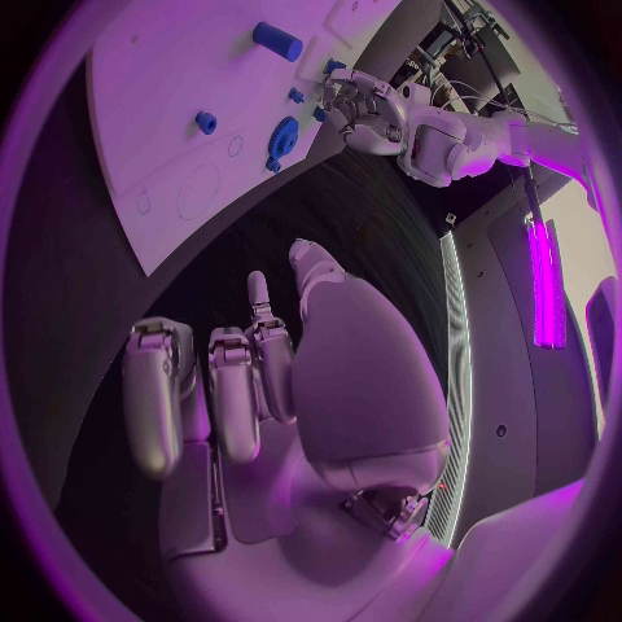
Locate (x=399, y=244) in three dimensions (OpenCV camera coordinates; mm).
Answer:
(808, -459, 1343)

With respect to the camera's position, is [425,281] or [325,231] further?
[425,281]

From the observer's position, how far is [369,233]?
3.681 feet

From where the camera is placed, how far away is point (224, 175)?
19.0 cm

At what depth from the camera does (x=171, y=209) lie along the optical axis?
143 millimetres

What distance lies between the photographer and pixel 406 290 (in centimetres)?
120.1

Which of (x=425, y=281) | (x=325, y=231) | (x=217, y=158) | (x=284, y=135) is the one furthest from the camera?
(x=425, y=281)

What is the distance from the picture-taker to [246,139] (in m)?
0.17

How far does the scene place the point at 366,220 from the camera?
1139 millimetres

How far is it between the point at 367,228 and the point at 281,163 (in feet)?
3.18

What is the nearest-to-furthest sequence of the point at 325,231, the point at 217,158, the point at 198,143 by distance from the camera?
1. the point at 198,143
2. the point at 217,158
3. the point at 325,231

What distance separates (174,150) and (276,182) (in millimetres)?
320

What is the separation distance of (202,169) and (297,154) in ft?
0.85

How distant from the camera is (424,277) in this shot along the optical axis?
1454 mm

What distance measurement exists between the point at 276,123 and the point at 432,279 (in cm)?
194.3

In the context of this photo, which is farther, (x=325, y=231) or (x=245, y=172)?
(x=325, y=231)

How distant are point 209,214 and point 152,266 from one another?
0.10 metres

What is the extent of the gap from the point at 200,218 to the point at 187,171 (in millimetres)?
78

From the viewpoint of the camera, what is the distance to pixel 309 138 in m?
0.31

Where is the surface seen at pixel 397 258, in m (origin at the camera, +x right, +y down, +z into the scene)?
(0.720, -0.331, 1.252)

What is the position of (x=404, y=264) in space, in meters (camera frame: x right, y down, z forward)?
(0.817, -0.303, 1.295)

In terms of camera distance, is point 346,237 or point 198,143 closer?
point 198,143

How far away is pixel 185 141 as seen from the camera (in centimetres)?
10.0
